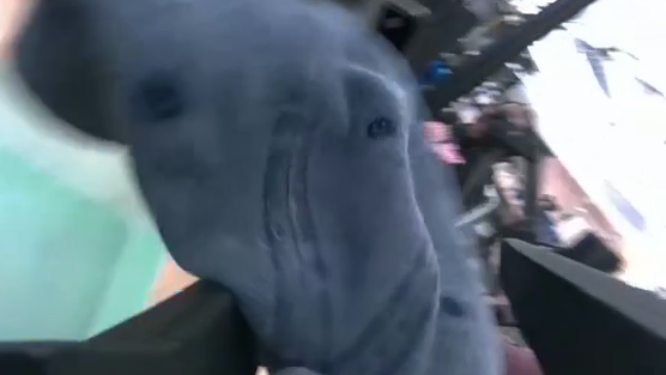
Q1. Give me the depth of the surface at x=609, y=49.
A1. 13.1 ft, roughly.

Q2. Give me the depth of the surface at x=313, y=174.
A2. 0.3 ft, roughly.

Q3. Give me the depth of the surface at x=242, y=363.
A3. 0.3 ft, roughly.

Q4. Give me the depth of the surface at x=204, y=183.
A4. 0.3 ft, roughly.

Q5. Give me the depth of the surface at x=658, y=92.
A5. 12.3 ft, roughly.

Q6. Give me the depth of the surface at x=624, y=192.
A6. 13.1 ft, roughly.

